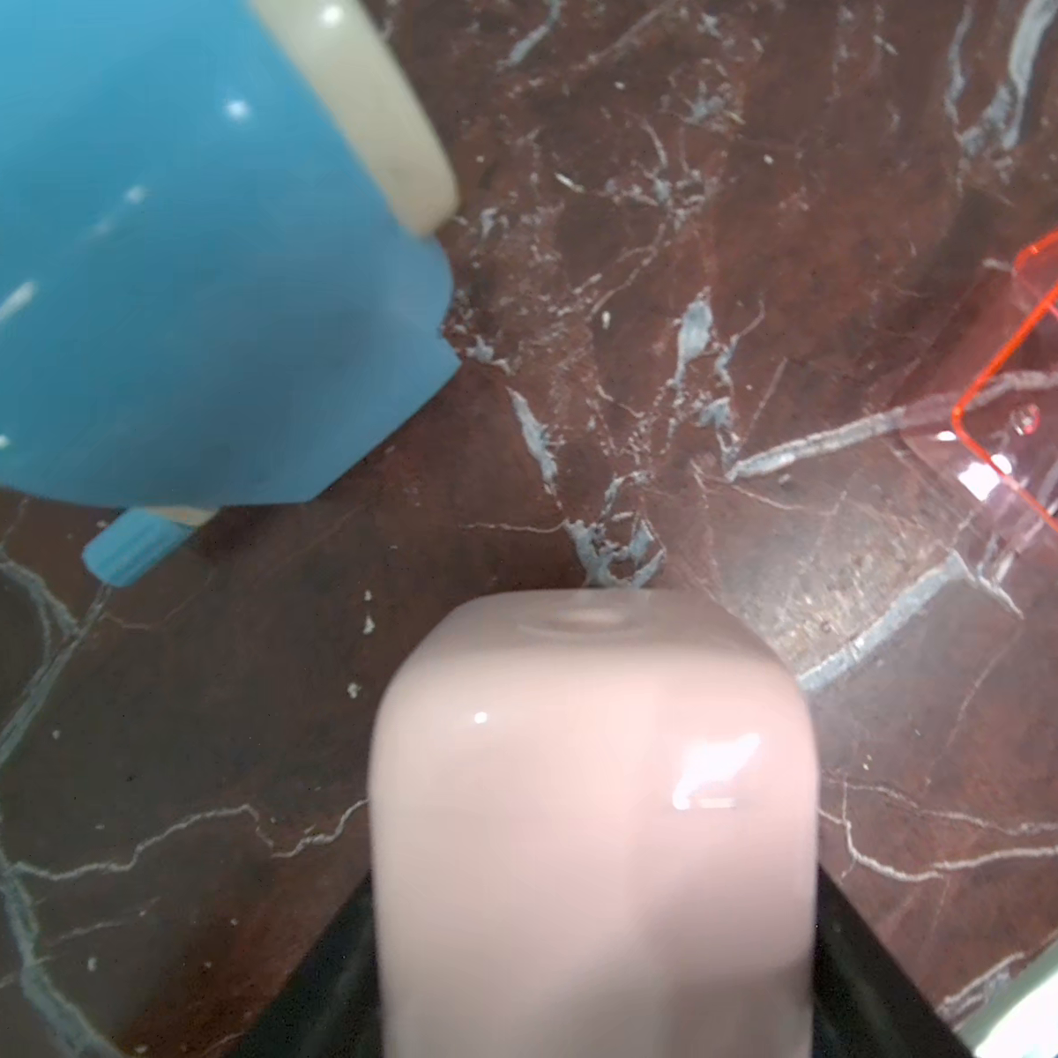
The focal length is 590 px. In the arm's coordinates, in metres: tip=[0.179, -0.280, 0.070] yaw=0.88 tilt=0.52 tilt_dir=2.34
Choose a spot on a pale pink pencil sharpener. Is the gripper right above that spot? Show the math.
Pale pink pencil sharpener: at (592, 823)
Going straight down, the gripper lands at: (596, 860)
Offset right in the image ≈ -0.002 m
Offset up in the image ≈ 0.017 m
Image right, in the arm's axes = (cos(yaw), sin(yaw)) = (cos(0.88), sin(0.88)) = (0.637, 0.771)
Image up, in the arm's axes = (-sin(yaw), cos(yaw)) = (-0.771, 0.637)
Move = offset right · image right + offset up · image up = -0.002 · (0.637, 0.771) + 0.017 · (-0.771, 0.637) = (-0.014, 0.009) m
New position = tip + move = (0.179, -0.280) + (-0.014, 0.009) = (0.165, -0.271) m
Distance to move = √((-0.014)² + 0.009²) = 0.017 m
Lined up (within 0.02 m)? 0.017 < 0.02, so yes
